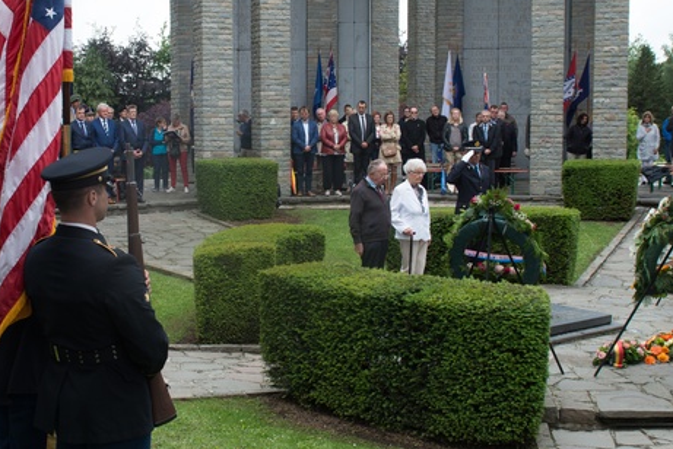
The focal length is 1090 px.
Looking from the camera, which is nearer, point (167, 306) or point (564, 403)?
point (564, 403)

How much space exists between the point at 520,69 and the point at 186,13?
911 cm

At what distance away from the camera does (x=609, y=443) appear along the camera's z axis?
8670 mm

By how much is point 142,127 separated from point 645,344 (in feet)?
49.9

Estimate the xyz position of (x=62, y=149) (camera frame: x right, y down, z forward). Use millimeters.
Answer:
(-1392, -382, 5458)

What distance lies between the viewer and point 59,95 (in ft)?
17.5

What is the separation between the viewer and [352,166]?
27125mm

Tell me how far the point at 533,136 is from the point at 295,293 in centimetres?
1593

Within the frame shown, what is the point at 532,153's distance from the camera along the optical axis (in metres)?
24.1

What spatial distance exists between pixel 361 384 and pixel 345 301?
0.66 meters

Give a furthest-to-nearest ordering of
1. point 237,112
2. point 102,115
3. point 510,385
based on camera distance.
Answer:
point 237,112, point 102,115, point 510,385

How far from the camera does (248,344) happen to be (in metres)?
11.8

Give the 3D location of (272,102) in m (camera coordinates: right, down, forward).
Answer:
(-1.42, -2.69, 23.99)

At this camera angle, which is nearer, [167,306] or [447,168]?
[167,306]

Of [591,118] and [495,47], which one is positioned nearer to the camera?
[591,118]

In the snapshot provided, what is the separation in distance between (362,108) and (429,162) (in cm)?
530

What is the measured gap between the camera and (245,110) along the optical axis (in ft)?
95.6

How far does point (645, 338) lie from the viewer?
38.9 ft

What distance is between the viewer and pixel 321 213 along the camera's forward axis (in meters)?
21.7

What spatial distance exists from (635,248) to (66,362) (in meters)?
7.86

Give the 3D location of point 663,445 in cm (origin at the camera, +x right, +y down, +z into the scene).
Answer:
(252, 171, 867)

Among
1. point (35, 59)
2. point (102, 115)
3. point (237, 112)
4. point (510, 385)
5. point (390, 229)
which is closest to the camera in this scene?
point (35, 59)

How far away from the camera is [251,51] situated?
2572 centimetres
